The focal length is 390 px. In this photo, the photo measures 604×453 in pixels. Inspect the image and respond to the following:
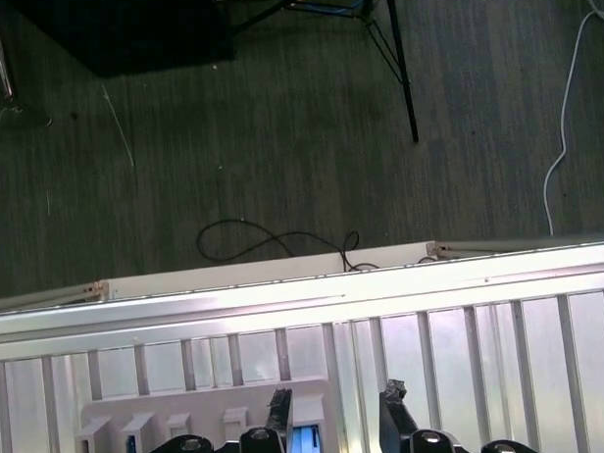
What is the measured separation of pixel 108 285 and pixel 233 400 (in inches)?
34.40

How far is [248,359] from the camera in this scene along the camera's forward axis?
1.042 ft

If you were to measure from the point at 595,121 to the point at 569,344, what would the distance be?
3.505 ft

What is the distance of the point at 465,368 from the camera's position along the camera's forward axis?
12.50 inches

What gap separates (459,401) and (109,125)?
1128 mm

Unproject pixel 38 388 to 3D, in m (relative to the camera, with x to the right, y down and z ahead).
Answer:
(-0.218, 0.134, 0.316)

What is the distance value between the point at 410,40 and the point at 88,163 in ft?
3.218

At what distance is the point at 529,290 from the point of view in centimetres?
32.0

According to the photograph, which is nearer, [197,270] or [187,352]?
[187,352]

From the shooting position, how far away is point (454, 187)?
1084 mm

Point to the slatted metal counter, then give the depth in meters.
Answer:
(480, 327), 0.319 meters

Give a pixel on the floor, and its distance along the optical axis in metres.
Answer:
(285, 139), 1.095 metres

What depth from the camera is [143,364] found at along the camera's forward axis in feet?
1.041

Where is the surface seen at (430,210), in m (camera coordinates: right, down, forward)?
(0.360, -0.045, 1.082)

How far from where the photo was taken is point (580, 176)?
3.567ft

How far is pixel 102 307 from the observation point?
1.046 ft

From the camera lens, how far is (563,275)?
1.059 ft

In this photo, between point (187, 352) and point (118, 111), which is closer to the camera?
point (187, 352)
